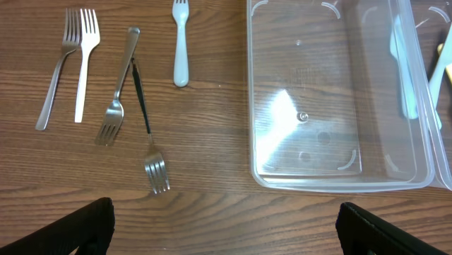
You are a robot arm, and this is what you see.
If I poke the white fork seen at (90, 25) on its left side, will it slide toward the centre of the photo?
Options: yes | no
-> yes
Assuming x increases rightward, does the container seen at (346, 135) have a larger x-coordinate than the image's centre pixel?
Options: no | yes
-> yes
